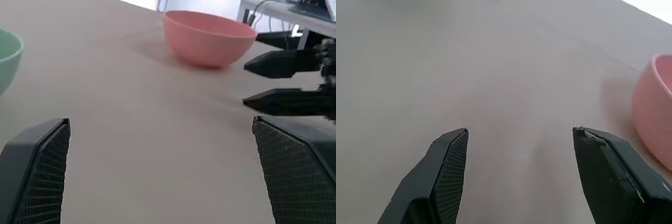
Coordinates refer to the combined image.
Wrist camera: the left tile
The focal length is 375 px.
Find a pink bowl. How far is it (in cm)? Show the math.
Position in the image: (209, 38)
Edge pixels: (164, 31), (247, 49)
Size in pixels = √((247 - 164)² + (49 - 31)²) = 85 px
Actual size ≈ 11.2 cm
Depth = focal length · actual size / size in pixels = 375 · 11.2 / 85 = 49.4 cm
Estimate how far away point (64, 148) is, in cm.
9.8
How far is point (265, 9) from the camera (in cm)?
132.8
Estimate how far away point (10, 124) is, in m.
0.300
